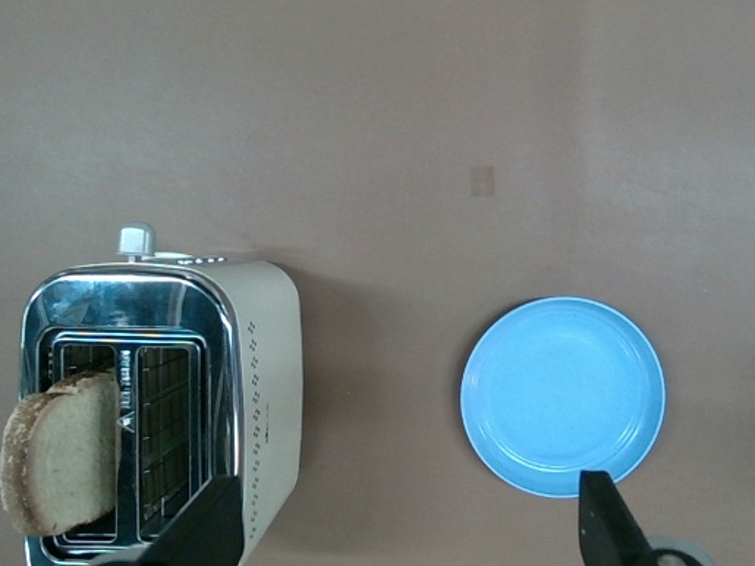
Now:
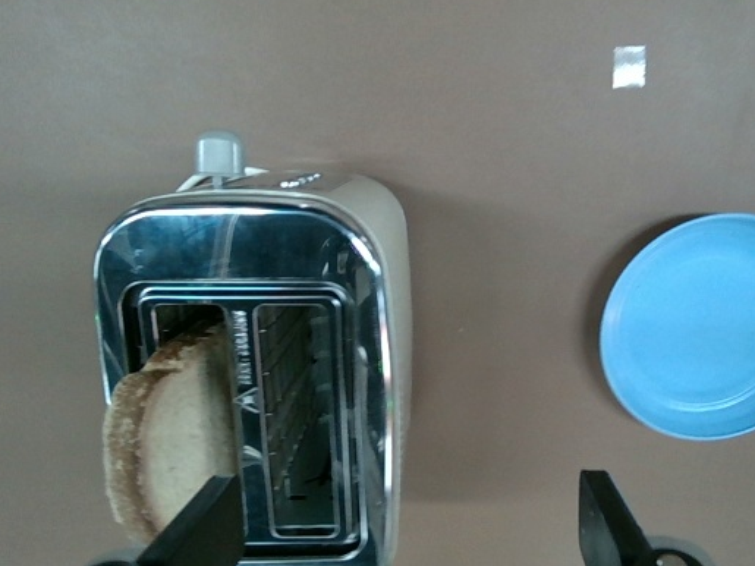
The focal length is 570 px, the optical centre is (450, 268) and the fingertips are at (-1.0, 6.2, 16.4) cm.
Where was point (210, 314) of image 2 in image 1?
[110, 356]
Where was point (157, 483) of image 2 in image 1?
[40, 478]
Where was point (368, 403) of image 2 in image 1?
[216, 429]
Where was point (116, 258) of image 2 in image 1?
[39, 309]
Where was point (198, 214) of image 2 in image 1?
[103, 279]
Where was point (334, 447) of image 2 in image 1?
[191, 466]
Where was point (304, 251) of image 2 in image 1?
[174, 307]
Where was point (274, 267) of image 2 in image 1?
[152, 318]
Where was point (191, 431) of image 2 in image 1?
[79, 445]
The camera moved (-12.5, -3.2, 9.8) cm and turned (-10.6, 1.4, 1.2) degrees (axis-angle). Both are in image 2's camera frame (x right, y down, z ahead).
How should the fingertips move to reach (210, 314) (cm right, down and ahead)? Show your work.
Match in image 1: (110, 356)
Lens distortion: small
With the camera's turn undone = (110, 356) rotated by (10.6, -1.4, -1.2) degrees = (96, 258)
Shift in x = 96 - 210 = -114 px
Pixels from centre = 96 - 450 = -354 px
Depth = (focal length * move right - pixels from centre * move ahead) / shift = (570 * (-12.5) - (-354) * 9.8) / (-114) = (-7125 - (-3469.2)) / (-114) = -3655.8 / (-114) = 32.1 cm
Right of the camera = (x - centre x) * depth / focal length = (210 - 450) * 32.1 / 570 = -13.5 cm
Down from the camera = (y - centre y) * depth / focal length = (314 - 268) * 32.1 / 570 = 2.6 cm
Offset = (right, down, depth) - fingertips = (-13.5, 2.6, 32.1) - (-1.0, 6.2, 16.4) = (-12.5, -3.6, 15.7) cm
Between the fingers? no
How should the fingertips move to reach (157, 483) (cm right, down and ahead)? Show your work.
Match in image 1: (40, 478)
Lens distortion: small
With the camera's turn undone = (40, 478) rotated by (10.6, -1.4, -1.2) degrees = (43, 375)
Shift in x = 43 - 157 = -114 px
Pixels from centre = 43 - 450 = -407 px
Depth = (focal length * move right - pixels from centre * move ahead) / shift = (570 * (-12.5) - (-407) * 9.8) / (-114) = (-7125 - (-3988.6)) / (-114) = -3136.4 / (-114) = 27.5 cm
Right of the camera: about -14.3 cm
Down from the camera: about 10.5 cm
Offset = (right, down, depth) - fingertips = (-14.3, 10.5, 27.5) - (-1.0, 6.2, 16.4) = (-13.3, 4.3, 11.1) cm
Between the fingers? no
